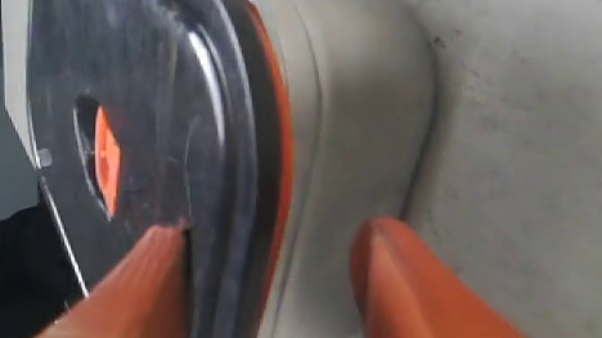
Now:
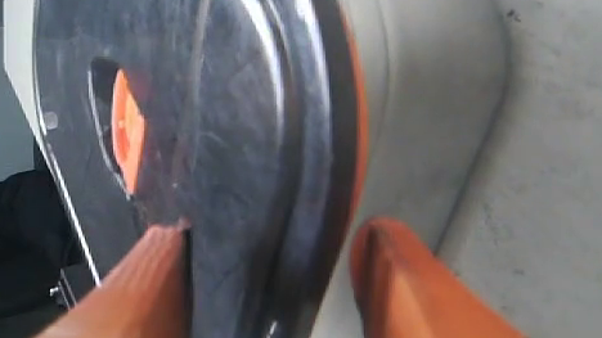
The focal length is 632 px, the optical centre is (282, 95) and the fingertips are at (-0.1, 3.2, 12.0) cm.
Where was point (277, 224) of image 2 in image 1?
[221, 233]
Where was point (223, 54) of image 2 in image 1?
[177, 90]
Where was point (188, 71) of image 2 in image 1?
[152, 104]
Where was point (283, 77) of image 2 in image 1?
[223, 108]
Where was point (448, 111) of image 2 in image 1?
[380, 128]
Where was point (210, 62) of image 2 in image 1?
[168, 96]
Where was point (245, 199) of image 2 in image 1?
[196, 213]
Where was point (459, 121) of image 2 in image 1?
[392, 136]
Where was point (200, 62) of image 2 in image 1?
[160, 97]
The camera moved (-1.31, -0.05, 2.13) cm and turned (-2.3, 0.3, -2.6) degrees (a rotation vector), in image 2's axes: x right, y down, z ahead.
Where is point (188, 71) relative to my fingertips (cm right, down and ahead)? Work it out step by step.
Same point in image 1: (152, 104)
Lens distortion: small
With the camera's turn undone = (152, 104) rotated by (2.3, -0.3, 2.6) degrees = (149, 73)
Disparity in x = 149 - 188 = -39 px
Pixels from centre = 149 - 282 = -133 px
Depth = (focal length * move right - pixels from centre * move ahead) / disparity = (632 * (-1.31) - (-133) * 2.13) / (-39) = (-827.92 - (-283.29)) / (-39) = -544.63 / (-39) = 14.0 cm
Right of the camera = (x - centre x) * depth / focal length = (188 - 282) * 14.0 / 632 = -2.1 cm
Down from the camera = (y - centre y) * depth / focal length = (71 - 95) * 14.0 / 632 = -0.5 cm
Offset = (right, down, depth) - fingertips = (-2.1, -0.5, 14.0) - (-0.1, 3.2, 12.0) = (-2.0, -3.7, 2.0) cm
If I closed now, would that point be between the fingertips? no
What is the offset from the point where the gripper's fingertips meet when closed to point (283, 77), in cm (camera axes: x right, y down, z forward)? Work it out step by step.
Same point in image 1: (223, 108)
Lens distortion: small
With the camera's turn undone = (223, 108) rotated by (2.3, -0.3, 2.6) degrees = (220, 80)
Disparity in x = 220 - 283 = -63 px
Pixels from centre = 220 - 282 = -62 px
Depth = (focal length * move right - pixels from centre * move ahead) / disparity = (632 * (-1.31) - (-62) * 2.13) / (-63) = (-827.92 - (-132.06)) / (-63) = -695.86 / (-63) = 11.0 cm
Right of the camera = (x - centre x) * depth / focal length = (283 - 282) * 11.0 / 632 = 0.0 cm
Down from the camera = (y - centre y) * depth / focal length = (77 - 95) * 11.0 / 632 = -0.3 cm
Offset = (right, down, depth) - fingertips = (0.0, -0.3, 11.0) - (-0.1, 3.2, 12.0) = (0.1, -3.5, -1.0) cm
If I closed now, would that point be between the fingertips? no
